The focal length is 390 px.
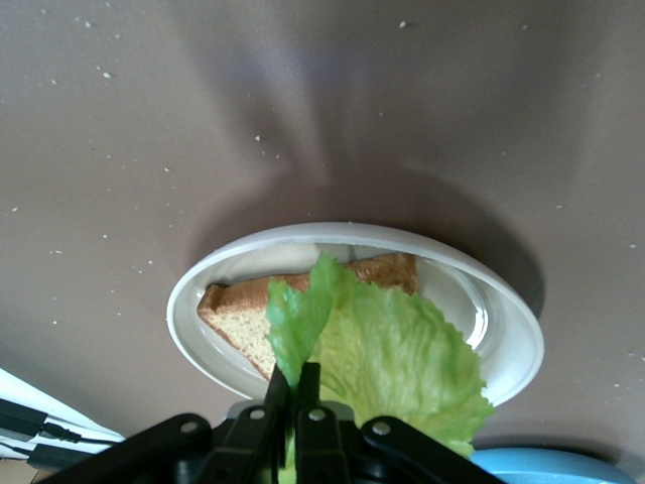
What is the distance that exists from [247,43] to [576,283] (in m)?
0.183

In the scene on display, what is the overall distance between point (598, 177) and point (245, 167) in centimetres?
13.8

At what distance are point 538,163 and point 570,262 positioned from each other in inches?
2.47

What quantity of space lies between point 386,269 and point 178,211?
0.104m

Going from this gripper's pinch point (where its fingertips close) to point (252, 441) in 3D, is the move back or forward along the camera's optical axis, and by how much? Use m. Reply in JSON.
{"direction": "back", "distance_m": 0.061}

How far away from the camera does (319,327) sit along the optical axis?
160mm

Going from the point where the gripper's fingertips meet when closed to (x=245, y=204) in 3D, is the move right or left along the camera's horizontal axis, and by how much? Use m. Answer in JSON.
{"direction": "left", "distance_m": 0.026}

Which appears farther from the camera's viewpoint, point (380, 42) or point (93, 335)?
point (93, 335)

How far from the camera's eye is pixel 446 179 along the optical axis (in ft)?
0.511

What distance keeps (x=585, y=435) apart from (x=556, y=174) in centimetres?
29.1

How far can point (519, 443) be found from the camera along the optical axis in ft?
1.186

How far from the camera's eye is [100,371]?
36.8 centimetres

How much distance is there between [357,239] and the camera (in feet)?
0.496

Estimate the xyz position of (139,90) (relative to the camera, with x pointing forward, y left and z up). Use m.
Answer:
(0.144, 0.069, 0.057)

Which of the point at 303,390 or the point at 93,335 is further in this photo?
the point at 93,335

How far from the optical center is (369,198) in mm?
168

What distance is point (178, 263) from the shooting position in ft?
0.729

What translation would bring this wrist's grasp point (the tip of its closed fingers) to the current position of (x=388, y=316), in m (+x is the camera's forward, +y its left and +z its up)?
(0.001, -0.038, 0.029)

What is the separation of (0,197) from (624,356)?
1.181 ft

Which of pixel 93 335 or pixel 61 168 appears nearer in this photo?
pixel 61 168

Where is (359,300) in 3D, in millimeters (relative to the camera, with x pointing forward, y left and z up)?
(164, -14, -24)

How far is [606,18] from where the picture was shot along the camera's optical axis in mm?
109

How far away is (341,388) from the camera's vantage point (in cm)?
15.8

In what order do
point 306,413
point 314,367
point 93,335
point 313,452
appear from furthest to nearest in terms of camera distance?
1. point 93,335
2. point 314,367
3. point 306,413
4. point 313,452

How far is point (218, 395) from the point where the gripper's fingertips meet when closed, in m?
0.242

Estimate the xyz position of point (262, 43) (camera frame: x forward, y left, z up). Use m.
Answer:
(0.126, 0.020, 0.065)

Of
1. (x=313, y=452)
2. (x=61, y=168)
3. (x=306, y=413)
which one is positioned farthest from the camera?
(x=61, y=168)
